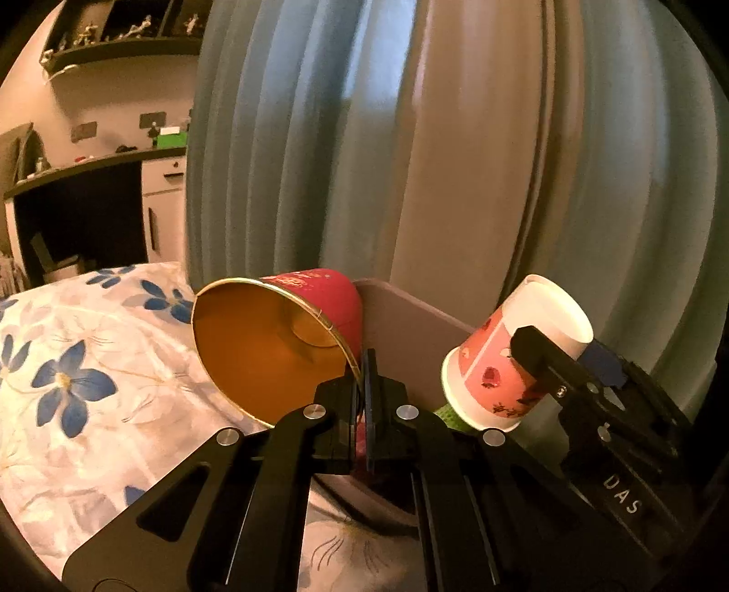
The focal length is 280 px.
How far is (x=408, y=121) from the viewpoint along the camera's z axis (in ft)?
1.272

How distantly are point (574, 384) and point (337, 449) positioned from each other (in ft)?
0.327

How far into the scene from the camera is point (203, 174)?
814 millimetres

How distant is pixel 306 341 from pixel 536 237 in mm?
371

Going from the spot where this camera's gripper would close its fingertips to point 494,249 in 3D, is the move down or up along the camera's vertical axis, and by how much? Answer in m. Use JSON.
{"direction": "up", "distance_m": 0.084}

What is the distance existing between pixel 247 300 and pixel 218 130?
2.720 feet

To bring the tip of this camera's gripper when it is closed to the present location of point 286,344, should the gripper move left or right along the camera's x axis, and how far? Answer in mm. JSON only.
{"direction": "left", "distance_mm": 44}

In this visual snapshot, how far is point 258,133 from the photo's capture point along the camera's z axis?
545 mm

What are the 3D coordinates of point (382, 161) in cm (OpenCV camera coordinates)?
(3.6, -22.6, 44.9)

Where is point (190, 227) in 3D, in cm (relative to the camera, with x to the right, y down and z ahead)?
(-72.4, -27.0, 99.3)

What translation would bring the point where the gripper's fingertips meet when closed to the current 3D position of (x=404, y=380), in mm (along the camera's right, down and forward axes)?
(61, 90, 243)

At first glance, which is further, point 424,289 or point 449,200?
point 424,289

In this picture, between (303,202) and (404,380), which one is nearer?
(404,380)

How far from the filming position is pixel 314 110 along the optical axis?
1.520 ft

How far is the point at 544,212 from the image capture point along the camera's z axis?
0.337m

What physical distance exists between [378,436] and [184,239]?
132.8cm

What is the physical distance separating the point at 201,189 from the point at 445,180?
885 millimetres

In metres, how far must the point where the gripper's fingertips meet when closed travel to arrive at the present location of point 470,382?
0.073

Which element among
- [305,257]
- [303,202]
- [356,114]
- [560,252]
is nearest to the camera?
[560,252]

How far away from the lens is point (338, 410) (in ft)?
0.276

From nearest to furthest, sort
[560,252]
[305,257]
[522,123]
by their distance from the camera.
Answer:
[522,123] < [560,252] < [305,257]

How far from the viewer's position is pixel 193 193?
2.947ft

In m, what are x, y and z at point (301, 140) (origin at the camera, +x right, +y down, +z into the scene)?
(-0.119, -0.299, 0.488)

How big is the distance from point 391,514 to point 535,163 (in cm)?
36.4

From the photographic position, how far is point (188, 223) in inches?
39.14

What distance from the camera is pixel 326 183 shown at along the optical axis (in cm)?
57.1

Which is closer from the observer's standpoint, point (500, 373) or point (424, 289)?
point (500, 373)
